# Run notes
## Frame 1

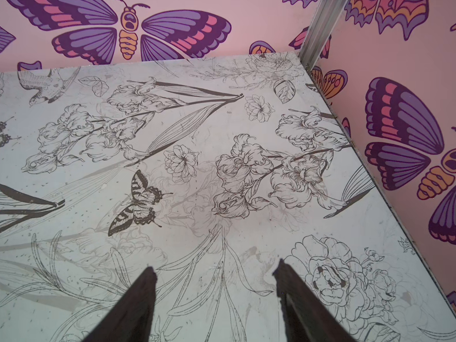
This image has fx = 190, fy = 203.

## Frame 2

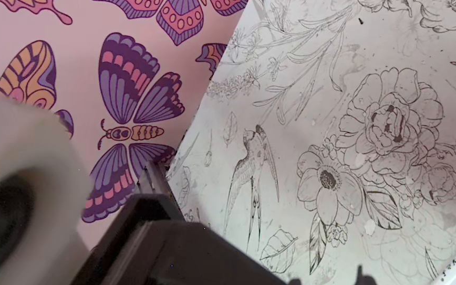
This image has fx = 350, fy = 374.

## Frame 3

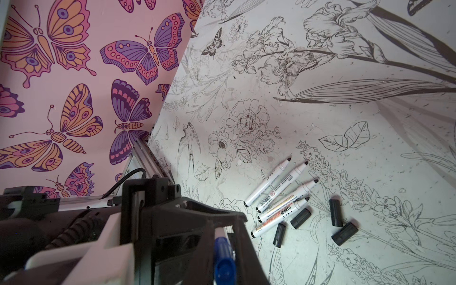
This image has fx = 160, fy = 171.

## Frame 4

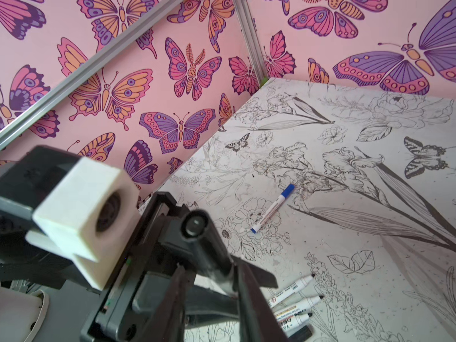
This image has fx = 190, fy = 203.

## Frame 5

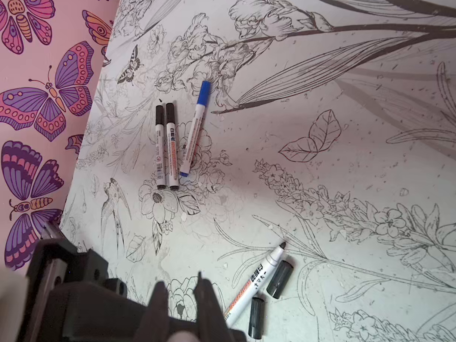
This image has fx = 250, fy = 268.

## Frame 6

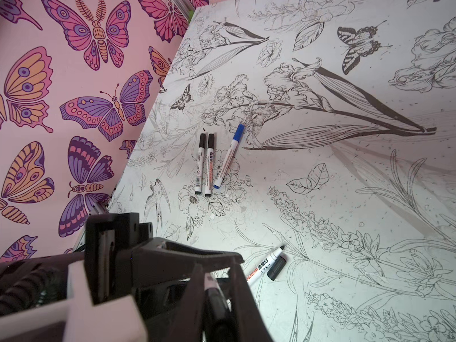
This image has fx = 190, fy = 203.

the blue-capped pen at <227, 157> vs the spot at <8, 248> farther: The spot at <8, 248>.
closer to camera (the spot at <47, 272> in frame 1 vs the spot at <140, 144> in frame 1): The spot at <47, 272> in frame 1.
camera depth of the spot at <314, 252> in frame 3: 252 mm.
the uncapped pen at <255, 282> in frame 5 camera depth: 288 mm.
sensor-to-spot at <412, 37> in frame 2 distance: 291 mm.
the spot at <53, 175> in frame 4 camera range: 72 mm.
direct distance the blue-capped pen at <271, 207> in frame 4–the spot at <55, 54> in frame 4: 640 mm.
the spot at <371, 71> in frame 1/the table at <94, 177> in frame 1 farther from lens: The spot at <371, 71> in frame 1.
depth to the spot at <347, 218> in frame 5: 263 mm.
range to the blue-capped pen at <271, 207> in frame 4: 442 mm.
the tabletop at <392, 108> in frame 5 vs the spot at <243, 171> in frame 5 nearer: The tabletop at <392, 108> in frame 5.
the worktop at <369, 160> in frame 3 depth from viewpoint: 229 mm.
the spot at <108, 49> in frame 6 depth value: 541 mm.
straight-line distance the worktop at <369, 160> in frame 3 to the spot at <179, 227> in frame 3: 268 mm.
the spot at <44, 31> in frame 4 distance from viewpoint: 417 mm.
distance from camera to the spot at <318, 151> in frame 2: 365 mm.
